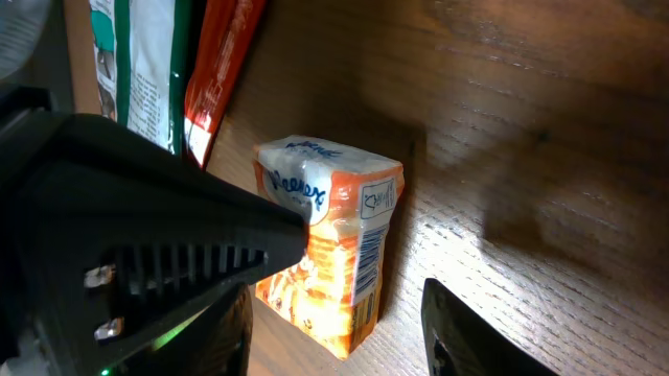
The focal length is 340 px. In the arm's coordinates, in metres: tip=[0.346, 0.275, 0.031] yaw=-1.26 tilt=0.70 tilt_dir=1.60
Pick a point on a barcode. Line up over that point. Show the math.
Barcode: at (365, 265)
Where the gripper would land: (383, 272)
Offset right in the picture ≈ -0.004 m
Offset up in the picture ≈ 0.003 m
Picture right, in the arm's axes = (cos(yaw), sin(yaw)) = (cos(-1.26), sin(-1.26)) = (0.306, -0.952)
Picture up, in the arm's axes = (-sin(yaw), cos(yaw)) = (0.952, 0.306)
Move = offset right × picture right + offset up × picture up = -0.004 × (0.306, -0.952) + 0.003 × (0.952, 0.306) = (0.002, 0.005) m
Target = tip + move = (0.346, 0.275) + (0.002, 0.005) = (0.348, 0.280) m
Length of the move = √(0.002² + 0.005²) = 0.005 m
Lined up before the move (within 0.02 m)? 0.005 < 0.02, so yes
